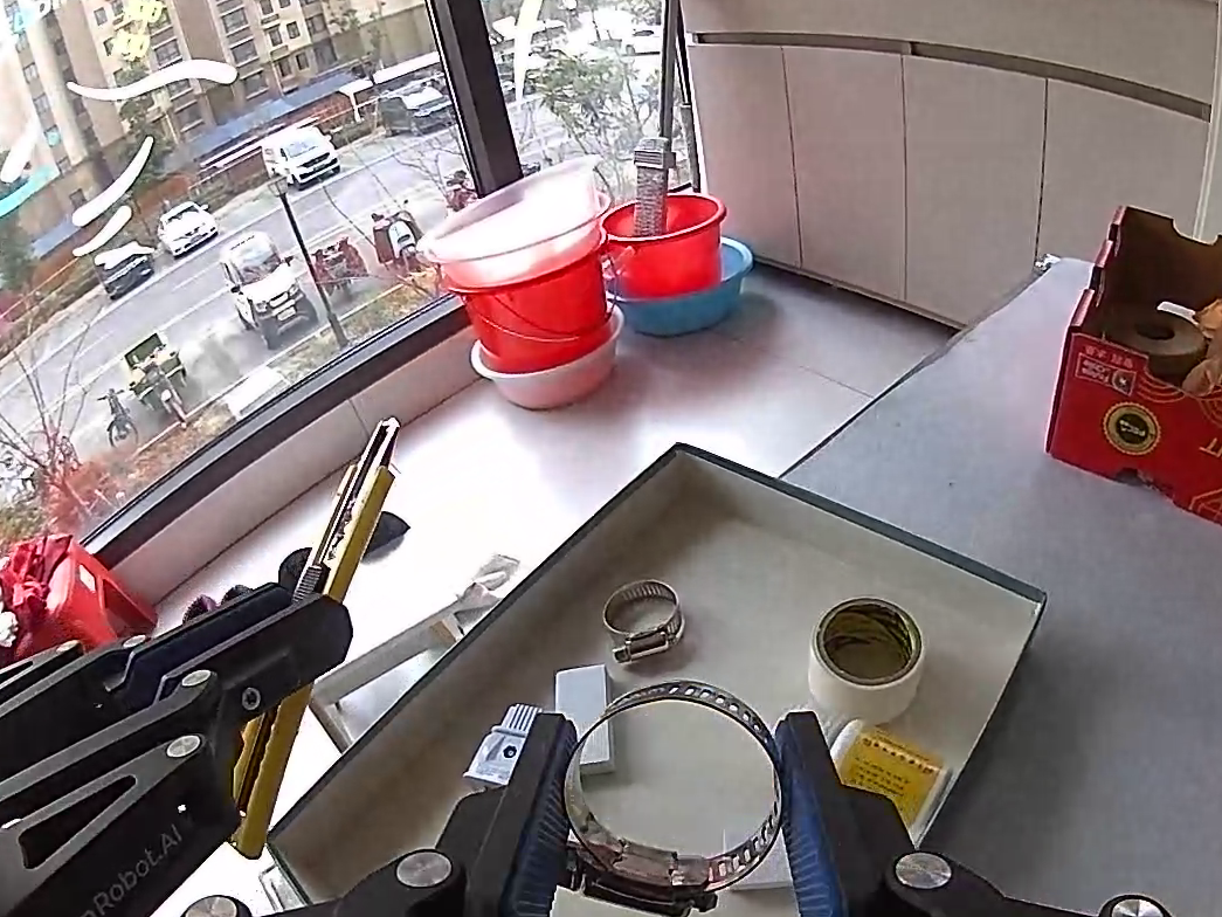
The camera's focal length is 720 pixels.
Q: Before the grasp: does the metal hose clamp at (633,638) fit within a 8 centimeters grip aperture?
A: yes
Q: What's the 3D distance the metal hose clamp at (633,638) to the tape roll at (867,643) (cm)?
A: 10.3
